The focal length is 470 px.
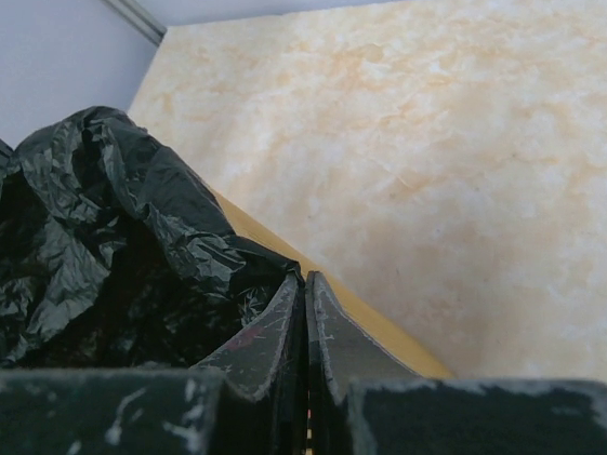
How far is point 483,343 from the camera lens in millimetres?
398

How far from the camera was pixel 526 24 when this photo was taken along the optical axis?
48.3 cm

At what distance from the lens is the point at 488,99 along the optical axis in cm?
47.5

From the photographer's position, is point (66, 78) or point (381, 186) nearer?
point (381, 186)

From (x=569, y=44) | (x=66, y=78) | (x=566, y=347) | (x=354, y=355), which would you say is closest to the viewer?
(x=354, y=355)

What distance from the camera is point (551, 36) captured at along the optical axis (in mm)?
463

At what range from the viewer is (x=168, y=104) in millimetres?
776

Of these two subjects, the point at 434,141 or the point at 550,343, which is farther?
the point at 434,141

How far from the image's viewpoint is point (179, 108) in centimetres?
75.6

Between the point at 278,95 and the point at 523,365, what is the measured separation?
45.3 cm

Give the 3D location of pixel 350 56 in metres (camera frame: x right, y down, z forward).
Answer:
(0.060, -0.221, 0.598)

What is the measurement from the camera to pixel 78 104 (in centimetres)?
82.3

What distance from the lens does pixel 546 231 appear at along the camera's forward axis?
0.401 metres

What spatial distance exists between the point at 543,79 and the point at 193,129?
485 millimetres

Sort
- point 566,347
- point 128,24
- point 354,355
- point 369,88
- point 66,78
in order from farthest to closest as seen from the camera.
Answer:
point 128,24 > point 66,78 > point 369,88 > point 566,347 > point 354,355

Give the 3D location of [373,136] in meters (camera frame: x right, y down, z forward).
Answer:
(0.081, -0.105, 0.535)

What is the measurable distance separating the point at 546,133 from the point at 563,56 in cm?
8.7

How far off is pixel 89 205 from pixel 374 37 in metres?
0.469

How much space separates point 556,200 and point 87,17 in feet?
2.603

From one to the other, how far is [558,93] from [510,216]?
133 millimetres

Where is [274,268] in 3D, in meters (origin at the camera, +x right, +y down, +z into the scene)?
(-0.010, 0.015, 0.169)

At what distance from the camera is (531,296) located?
1.280ft

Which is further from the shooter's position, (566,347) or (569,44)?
(569,44)
